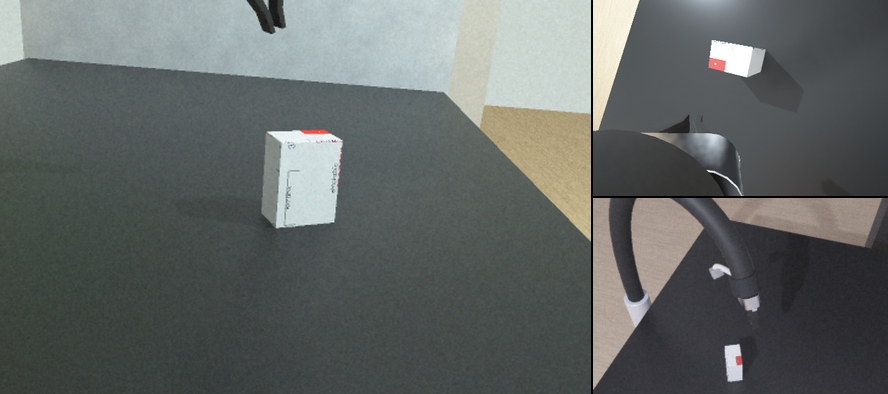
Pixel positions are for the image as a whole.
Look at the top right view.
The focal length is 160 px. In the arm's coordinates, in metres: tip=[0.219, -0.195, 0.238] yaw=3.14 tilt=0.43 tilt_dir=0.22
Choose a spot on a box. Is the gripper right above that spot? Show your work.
Box: pixel (735, 59)
Spot straight below the gripper: (748, 88)
Offset right in the image ≈ 0.006 m (measured in the arm's xy plane; from this camera angle, the point appears left of the landing spot)
Offset up in the image ≈ 0.064 m
Image right, in the arm's axes = (cos(yaw), sin(yaw)) = (cos(3.14), sin(3.14)) = (-1.000, 0.002)
Image up, in the arm's axes = (-sin(yaw), cos(yaw)) = (-0.002, -1.000)
Move = offset right × image right + offset up × image up = 0.006 × (-1.000, 0.002) + 0.064 × (-0.002, -1.000) = (-0.006, -0.064) m
Target = tip + move = (0.219, -0.195) + (-0.006, -0.064) = (0.213, -0.259) m
Length of the move = √((-0.006)² + (-0.064)²) = 0.064 m
Lined up (within 0.02 m)? 0.064 ≥ 0.02, so no
